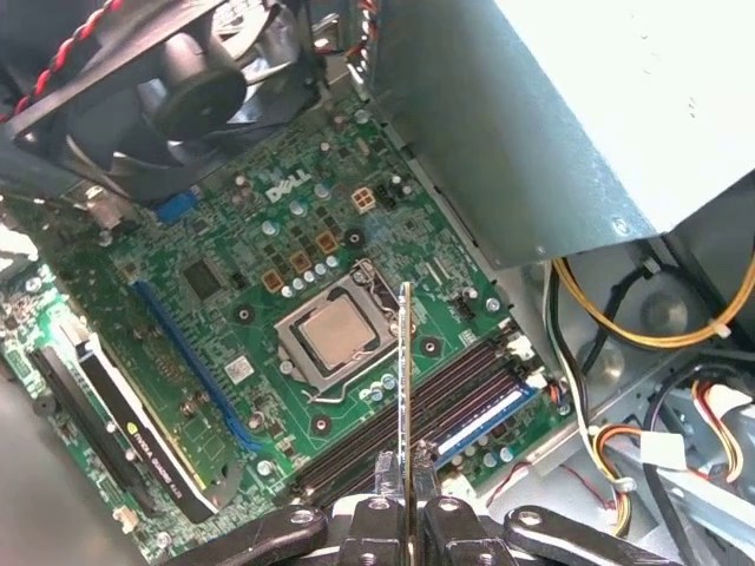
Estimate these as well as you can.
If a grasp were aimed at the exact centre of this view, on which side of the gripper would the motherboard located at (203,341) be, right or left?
left

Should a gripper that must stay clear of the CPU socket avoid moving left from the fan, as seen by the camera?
no

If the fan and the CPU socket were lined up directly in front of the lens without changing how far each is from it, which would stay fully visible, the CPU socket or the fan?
the fan

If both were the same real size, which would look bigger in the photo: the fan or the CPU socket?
the fan

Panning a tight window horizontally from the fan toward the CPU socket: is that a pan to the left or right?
right

